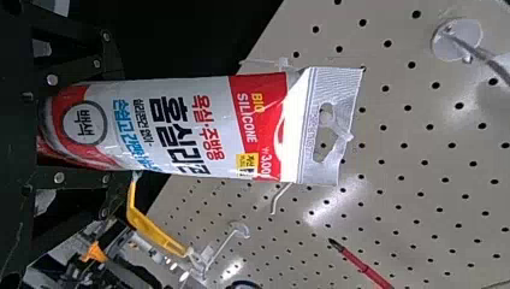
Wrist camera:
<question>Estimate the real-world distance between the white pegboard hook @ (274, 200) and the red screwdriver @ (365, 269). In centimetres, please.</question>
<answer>about 13.9 cm</answer>
